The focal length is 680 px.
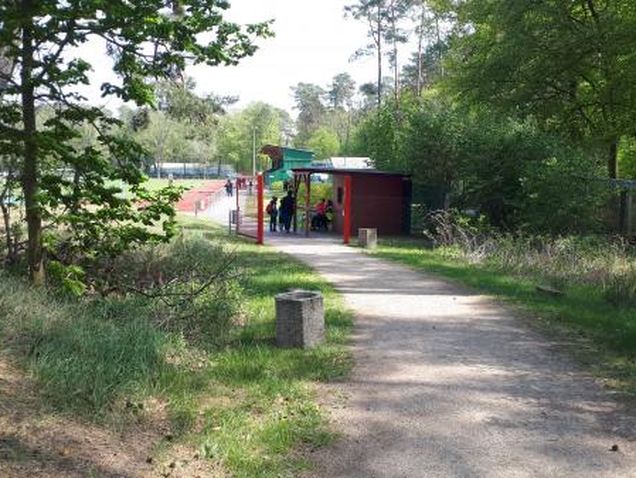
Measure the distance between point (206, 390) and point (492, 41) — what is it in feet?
76.1

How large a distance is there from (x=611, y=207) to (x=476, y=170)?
543cm

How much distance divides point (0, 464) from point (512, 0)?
2238 centimetres

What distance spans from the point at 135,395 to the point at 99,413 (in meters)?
0.57

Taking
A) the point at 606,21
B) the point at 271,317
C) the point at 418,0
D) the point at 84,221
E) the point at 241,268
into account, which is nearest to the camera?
the point at 84,221

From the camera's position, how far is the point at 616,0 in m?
22.0

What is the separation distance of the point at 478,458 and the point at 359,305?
5.85 meters

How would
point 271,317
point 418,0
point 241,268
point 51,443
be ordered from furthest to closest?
point 418,0 > point 241,268 > point 271,317 > point 51,443

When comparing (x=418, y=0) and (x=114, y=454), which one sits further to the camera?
(x=418, y=0)

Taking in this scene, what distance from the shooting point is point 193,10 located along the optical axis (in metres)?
8.28

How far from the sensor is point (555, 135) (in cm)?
2376

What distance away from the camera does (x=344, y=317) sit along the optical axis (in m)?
9.67

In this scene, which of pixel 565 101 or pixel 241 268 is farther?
pixel 565 101

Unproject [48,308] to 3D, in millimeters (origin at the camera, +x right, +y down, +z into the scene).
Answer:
(-2696, 696, 6921)

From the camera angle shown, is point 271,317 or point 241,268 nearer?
point 271,317

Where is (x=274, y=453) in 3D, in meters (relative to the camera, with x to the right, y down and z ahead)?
(-0.32, 1.55, 4.97)

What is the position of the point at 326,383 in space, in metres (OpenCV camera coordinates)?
(0.08, 1.41, 6.66)

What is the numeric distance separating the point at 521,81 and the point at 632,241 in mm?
6951

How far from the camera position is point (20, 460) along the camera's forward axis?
13.1 feet

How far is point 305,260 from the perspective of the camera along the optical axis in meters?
16.5

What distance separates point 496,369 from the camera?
7149mm

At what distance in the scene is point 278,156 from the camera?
3630 centimetres

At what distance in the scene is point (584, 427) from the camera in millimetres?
5518
